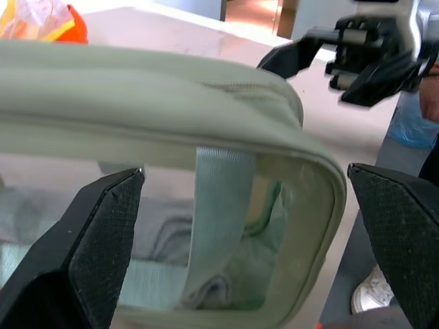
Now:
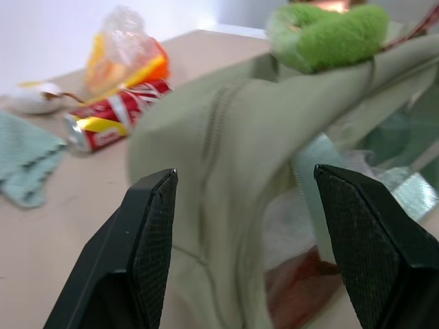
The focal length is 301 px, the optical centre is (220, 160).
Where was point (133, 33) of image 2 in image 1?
out of view
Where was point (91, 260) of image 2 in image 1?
on the gripper
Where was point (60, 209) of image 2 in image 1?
out of view
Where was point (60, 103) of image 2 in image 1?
out of view
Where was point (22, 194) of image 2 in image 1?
out of view
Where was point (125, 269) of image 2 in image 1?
on the gripper
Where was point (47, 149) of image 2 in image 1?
out of view
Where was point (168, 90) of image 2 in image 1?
hidden
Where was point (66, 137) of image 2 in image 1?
out of view
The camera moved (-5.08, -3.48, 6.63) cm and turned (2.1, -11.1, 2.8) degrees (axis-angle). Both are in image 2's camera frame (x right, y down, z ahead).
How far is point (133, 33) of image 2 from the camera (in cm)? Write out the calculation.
In image 1: out of view, so can't triangulate
Estimated depth ≈ 38.1 cm
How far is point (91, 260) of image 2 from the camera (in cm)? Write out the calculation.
In image 1: it moves with the camera, so can't triangulate
Estimated depth ≈ 6.1 cm
